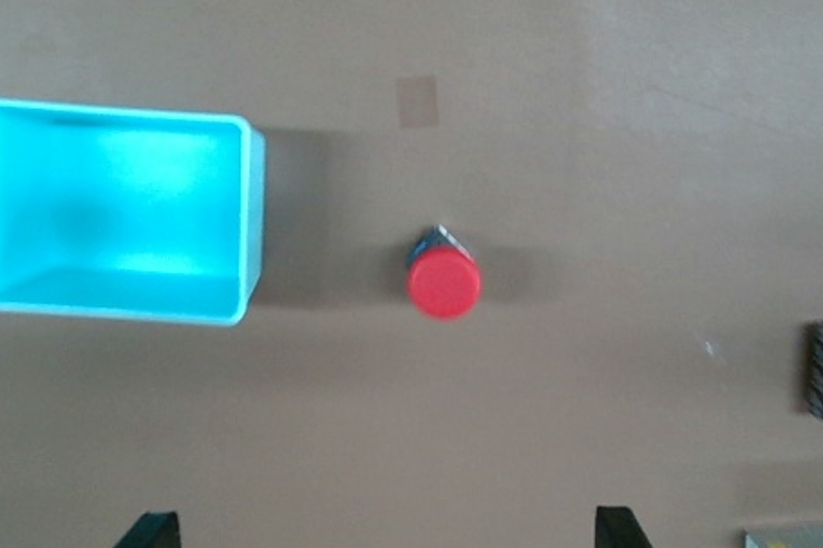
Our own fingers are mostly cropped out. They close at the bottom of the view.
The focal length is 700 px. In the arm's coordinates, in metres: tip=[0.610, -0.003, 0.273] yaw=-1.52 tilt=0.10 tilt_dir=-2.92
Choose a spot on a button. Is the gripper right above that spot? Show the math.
Button: at (445, 283)
Going straight down, the gripper lands at: (412, 277)
Offset right in the picture ≈ 0.019 m
Offset up in the picture ≈ 0.013 m
Picture right, in the arm's axes = (cos(yaw), sin(yaw)) = (cos(-1.52), sin(-1.52)) = (0.051, -0.999)
Picture up, in the arm's axes = (-sin(yaw), cos(yaw)) = (0.999, 0.051)
Move = offset right × picture right + offset up × picture up = 0.019 × (0.051, -0.999) + 0.013 × (0.999, 0.051) = (0.014, -0.018) m
New position = tip + move = (0.610, -0.003) + (0.014, -0.018) = (0.624, -0.021) m
Distance to move = √(0.014² + (-0.018)²) = 0.023 m
Lined up (within 0.02 m)? 0.023 ≥ 0.02, so no
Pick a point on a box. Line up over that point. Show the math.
Box: at (105, 208)
Going straight down, the gripper lands at: (412, 277)
Offset right in the picture ≈ -0.186 m
Offset up in the picture ≈ 0.047 m
Picture right, in the arm's axes = (cos(yaw), sin(yaw)) = (cos(-1.52), sin(-1.52)) = (0.051, -0.999)
Picture up, in the arm's axes = (-sin(yaw), cos(yaw)) = (0.999, 0.051)
Move = offset right × picture right + offset up × picture up = -0.186 × (0.051, -0.999) + 0.047 × (0.999, 0.051) = (0.037, 0.188) m
New position = tip + move = (0.610, -0.003) + (0.037, 0.188) = (0.647, 0.185) m
Distance to move = √(0.037² + 0.188²) = 0.192 m
Lined up before moving (within 0.02 m)? 0.192 ≥ 0.02, so no
